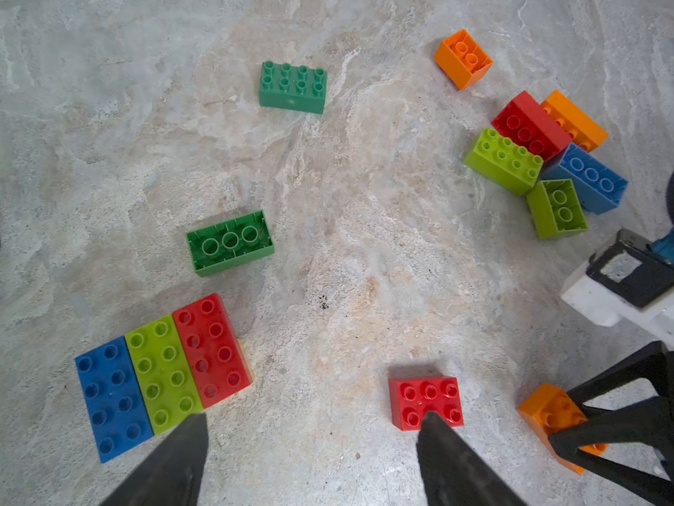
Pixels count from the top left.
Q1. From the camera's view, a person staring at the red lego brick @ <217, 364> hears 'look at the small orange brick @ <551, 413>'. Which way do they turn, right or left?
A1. Right.

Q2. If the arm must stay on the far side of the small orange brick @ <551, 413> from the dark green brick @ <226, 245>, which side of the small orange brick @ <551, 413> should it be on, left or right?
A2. Right.

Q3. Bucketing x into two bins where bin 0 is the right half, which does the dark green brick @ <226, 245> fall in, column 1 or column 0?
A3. Column 1.

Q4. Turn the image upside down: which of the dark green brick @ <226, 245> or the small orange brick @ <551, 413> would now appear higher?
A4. The small orange brick.

